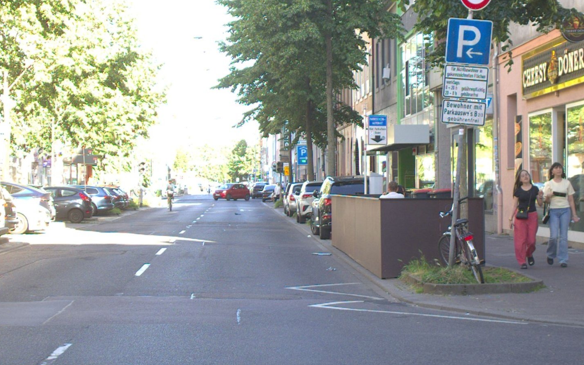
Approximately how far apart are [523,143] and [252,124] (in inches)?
1034

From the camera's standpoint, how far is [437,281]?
18987mm

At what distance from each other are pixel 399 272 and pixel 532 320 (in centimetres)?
589

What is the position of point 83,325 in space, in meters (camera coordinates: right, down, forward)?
(-2.28, 1.56, 15.26)

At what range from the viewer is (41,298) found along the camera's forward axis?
62.6ft

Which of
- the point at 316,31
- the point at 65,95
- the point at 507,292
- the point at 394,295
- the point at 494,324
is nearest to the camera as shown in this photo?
the point at 494,324

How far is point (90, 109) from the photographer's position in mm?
49084

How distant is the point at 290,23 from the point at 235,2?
5.12 m

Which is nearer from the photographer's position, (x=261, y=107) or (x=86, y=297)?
(x=86, y=297)

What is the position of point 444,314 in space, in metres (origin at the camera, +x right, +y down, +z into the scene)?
(1.87, 1.61, 17.20)

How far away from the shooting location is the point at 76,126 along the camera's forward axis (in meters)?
59.8

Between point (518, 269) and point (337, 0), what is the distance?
24676 mm

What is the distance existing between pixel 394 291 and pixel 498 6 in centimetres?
457

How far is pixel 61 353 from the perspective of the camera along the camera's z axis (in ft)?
41.8

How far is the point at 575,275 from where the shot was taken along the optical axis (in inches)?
871

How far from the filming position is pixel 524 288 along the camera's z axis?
64.0 feet

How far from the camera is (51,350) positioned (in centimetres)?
1305

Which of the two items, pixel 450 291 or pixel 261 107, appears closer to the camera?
pixel 450 291

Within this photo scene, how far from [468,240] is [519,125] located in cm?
1489

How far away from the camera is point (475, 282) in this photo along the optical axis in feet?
62.1

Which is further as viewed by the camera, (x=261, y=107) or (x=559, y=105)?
(x=261, y=107)

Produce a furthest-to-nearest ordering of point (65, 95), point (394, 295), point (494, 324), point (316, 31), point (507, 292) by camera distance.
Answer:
point (65, 95), point (316, 31), point (394, 295), point (507, 292), point (494, 324)

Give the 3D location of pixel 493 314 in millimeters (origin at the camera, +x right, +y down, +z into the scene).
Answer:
(2377, 1555, 16577)
